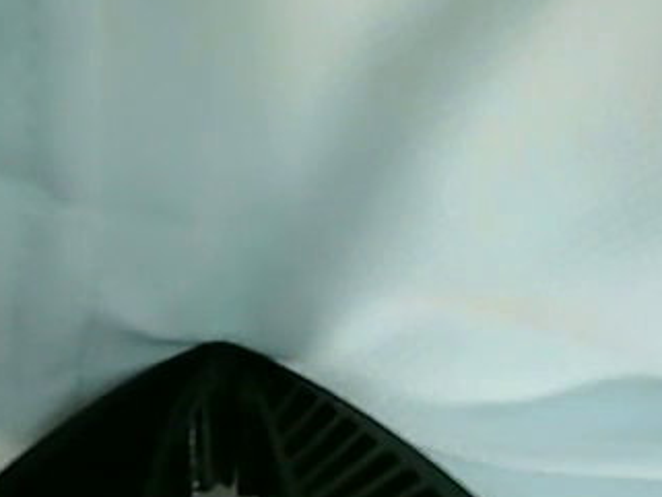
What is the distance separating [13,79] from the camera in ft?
0.418

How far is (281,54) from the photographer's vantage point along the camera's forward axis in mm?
132

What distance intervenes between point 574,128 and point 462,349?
0.135 feet

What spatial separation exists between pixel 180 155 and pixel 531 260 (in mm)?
59

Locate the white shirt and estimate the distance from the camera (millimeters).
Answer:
(500, 108), 140 millimeters

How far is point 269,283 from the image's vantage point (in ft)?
0.483

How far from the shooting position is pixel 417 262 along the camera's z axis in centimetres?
14.9

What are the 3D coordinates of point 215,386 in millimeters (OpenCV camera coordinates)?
(-17, 21, 140)

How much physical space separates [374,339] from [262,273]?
2.2cm

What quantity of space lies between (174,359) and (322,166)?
3.7 cm

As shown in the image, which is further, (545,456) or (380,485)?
(545,456)

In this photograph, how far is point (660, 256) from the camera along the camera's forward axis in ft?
0.512

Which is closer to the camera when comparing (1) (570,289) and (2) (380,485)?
(2) (380,485)

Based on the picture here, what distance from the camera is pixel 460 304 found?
0.506ft

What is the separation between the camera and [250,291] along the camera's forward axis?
148mm

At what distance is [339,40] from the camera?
0.132 metres

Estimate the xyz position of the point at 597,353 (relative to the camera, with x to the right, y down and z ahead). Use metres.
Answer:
(0.047, 0.018, 0.164)
